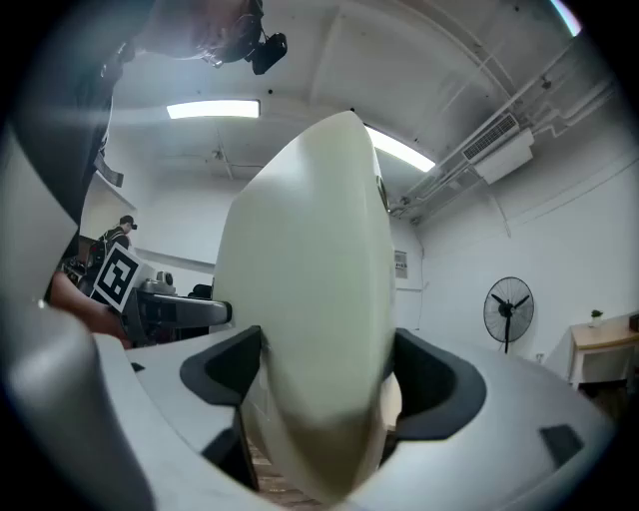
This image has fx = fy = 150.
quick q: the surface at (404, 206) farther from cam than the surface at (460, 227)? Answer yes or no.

yes

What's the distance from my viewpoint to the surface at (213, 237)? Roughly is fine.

Looks like 205 centimeters.

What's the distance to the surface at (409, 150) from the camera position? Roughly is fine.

It's 138 centimeters away.

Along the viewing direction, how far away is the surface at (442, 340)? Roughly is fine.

198 centimeters.

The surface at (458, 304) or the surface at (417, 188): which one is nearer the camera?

Pretty sure it's the surface at (458, 304).

